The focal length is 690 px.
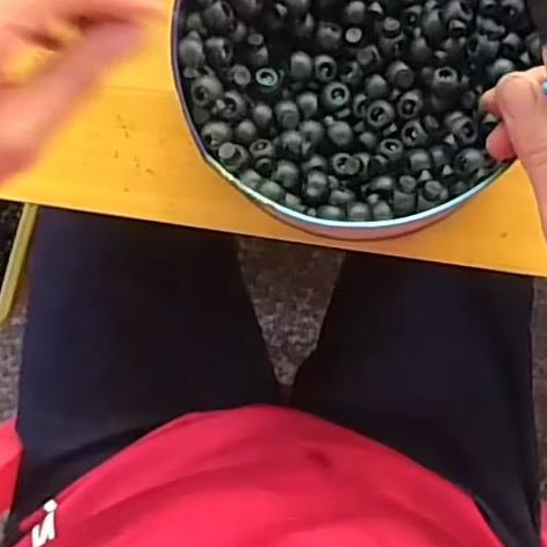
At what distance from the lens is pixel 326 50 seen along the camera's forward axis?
0.368 meters

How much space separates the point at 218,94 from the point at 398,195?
0.342 feet

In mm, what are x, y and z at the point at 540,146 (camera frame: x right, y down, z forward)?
(108, -51, 268)

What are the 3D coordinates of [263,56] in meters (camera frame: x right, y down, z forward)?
(-0.004, -0.118, 0.368)

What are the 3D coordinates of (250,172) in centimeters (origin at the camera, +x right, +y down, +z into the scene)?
(-1.1, -5.3, 35.5)

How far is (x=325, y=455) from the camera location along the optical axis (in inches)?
16.82

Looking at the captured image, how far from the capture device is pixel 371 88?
36.1 cm

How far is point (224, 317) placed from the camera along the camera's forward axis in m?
0.568

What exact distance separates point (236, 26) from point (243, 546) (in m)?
0.251

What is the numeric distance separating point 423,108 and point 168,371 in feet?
0.935

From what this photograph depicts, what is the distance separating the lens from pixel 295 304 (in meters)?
0.928

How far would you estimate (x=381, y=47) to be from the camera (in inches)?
14.05

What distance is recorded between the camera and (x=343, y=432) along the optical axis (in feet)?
1.526

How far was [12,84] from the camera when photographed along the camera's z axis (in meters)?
0.255

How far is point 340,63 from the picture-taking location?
0.368m

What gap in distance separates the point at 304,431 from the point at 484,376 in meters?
0.151

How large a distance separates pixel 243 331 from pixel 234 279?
1.73 inches

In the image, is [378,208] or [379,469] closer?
[378,208]

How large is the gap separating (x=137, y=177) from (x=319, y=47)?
0.126 m
